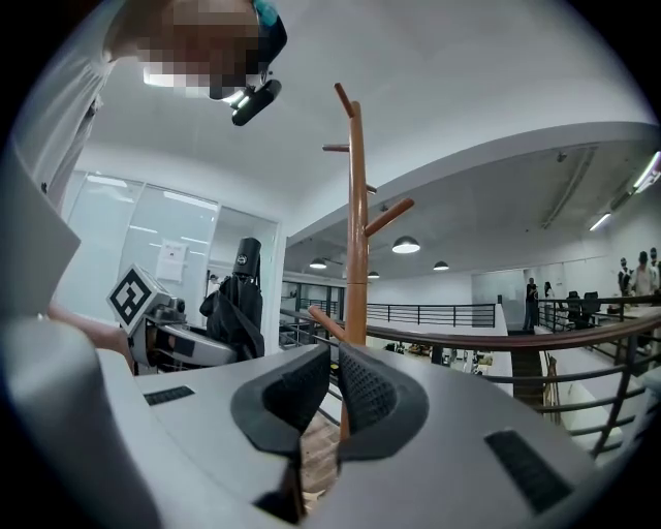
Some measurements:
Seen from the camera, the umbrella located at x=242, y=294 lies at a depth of 19 centimetres.
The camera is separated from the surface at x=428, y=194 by 275 centimetres.
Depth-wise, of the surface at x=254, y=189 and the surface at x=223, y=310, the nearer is the surface at x=223, y=310.
